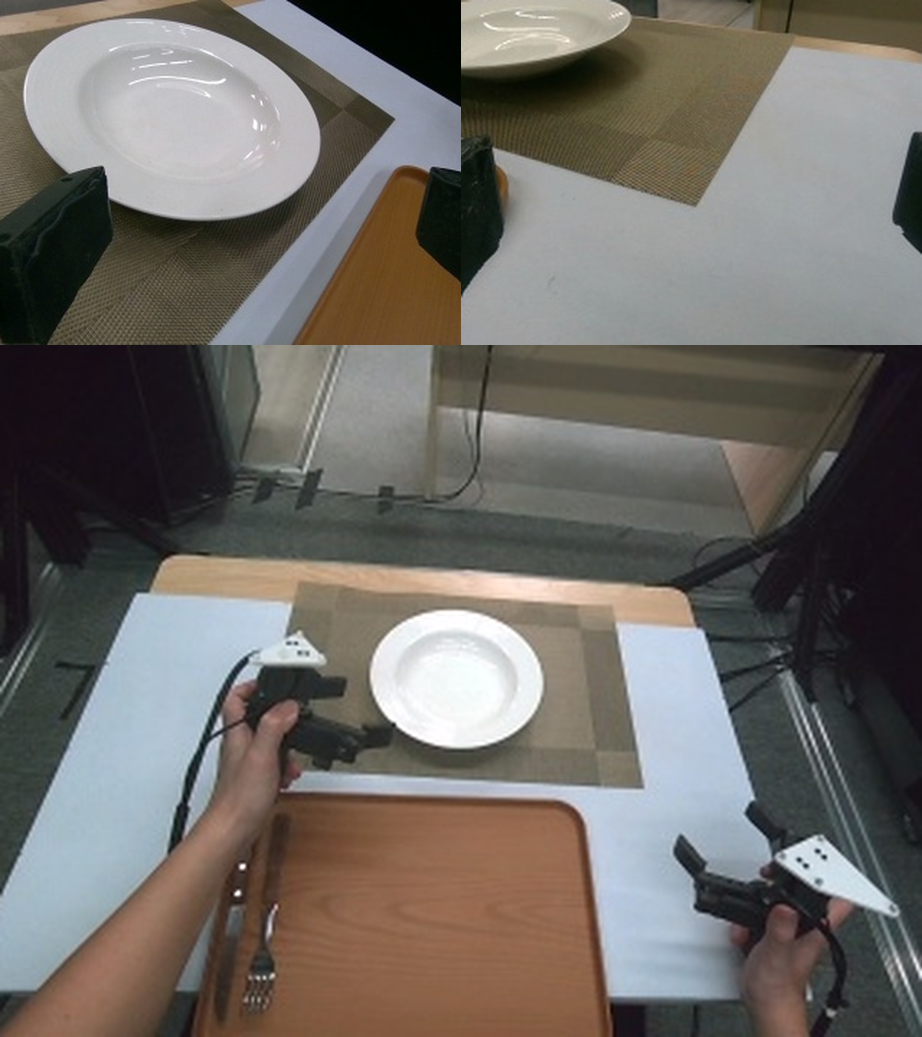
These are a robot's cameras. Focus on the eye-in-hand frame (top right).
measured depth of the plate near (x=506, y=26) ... 15.9 inches
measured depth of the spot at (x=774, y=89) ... 12.9 inches
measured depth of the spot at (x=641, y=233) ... 7.7 inches
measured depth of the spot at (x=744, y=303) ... 6.5 inches
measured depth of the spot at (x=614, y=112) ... 11.5 inches
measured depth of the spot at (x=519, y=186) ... 8.7 inches
